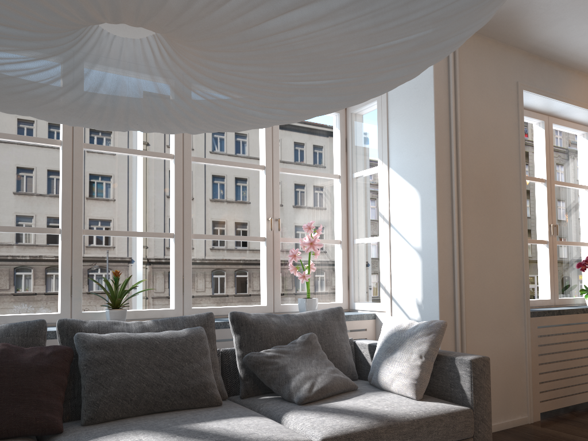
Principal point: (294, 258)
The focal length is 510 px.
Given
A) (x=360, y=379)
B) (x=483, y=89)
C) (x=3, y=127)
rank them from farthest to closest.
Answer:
(x=3, y=127) → (x=483, y=89) → (x=360, y=379)

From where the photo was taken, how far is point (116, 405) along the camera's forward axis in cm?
227

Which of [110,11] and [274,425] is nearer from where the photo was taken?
[110,11]

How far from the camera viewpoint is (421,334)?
2.78 m

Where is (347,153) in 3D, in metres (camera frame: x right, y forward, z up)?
(0.44, 4.17, 0.86)

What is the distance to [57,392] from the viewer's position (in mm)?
2198

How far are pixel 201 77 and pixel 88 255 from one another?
56644 millimetres

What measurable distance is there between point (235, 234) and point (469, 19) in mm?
52671

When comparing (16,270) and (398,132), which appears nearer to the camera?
(398,132)

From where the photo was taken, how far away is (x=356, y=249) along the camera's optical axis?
17320 mm

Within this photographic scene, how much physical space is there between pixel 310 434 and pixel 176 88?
159cm

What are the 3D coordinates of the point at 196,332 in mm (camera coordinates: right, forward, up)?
(-514, 2668, -386)

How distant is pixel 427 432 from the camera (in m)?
2.39

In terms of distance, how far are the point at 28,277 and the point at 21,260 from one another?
1837mm

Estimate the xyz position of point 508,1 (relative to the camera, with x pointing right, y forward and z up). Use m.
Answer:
(1.34, 3.17, 1.61)

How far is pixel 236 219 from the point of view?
5325 centimetres

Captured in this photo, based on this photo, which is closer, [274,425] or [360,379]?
[274,425]

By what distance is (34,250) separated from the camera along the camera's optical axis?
52.3 meters

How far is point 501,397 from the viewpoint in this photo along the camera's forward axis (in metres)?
3.57

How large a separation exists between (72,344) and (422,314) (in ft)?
7.10

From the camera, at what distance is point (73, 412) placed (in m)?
2.32

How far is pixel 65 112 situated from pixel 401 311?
2.83 m

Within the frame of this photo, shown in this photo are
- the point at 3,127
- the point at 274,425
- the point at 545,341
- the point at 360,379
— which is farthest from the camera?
the point at 3,127
